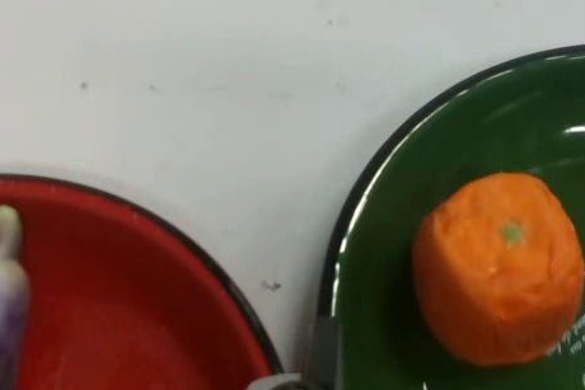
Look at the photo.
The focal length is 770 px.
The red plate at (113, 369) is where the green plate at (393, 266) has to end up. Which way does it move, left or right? Left
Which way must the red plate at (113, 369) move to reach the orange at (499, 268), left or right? Right
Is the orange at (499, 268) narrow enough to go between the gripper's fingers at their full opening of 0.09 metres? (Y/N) Y
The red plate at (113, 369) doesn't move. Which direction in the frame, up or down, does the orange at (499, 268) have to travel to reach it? Down
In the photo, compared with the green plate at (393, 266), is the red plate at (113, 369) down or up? Down
